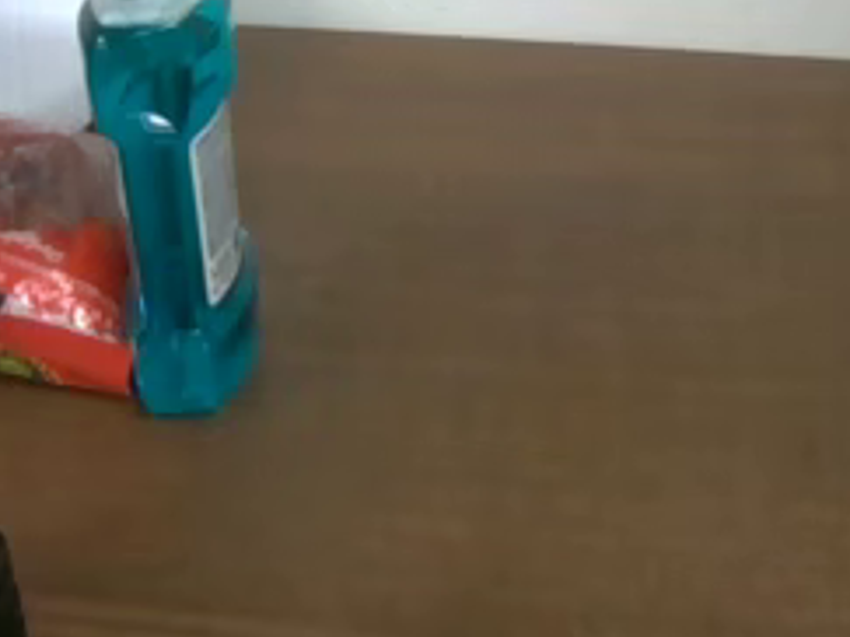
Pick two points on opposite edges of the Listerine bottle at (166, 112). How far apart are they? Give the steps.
Actual span ≈ 3.5 cm
Edge pixels: (97, 119), (229, 106)
Span in pixels = √((229 − 97)² + (119 − 106)²) = 133 px
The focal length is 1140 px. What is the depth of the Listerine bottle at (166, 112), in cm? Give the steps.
Distance from the camera = focal length × actual span / span in pixels = 1140 × 3.5 / 133 = 30.0 cm
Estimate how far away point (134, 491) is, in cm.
32.9
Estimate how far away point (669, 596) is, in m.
0.307
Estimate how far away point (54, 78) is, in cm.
49.8
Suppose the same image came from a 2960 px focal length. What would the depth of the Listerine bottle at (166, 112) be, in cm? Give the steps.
Distance from the camera = focal length × actual span / span in pixels = 2960 × 3.5 / 133 = 77.9 cm
